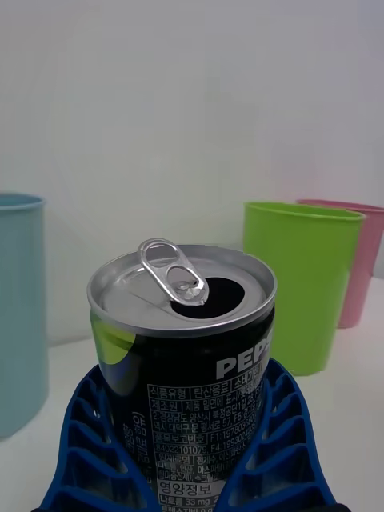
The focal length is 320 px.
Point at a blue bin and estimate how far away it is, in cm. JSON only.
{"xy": [23, 338], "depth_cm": 29.9}
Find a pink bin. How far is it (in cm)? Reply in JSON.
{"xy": [371, 232], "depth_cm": 53.7}
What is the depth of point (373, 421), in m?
0.36
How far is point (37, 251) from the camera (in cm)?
29.9
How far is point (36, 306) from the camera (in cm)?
31.0
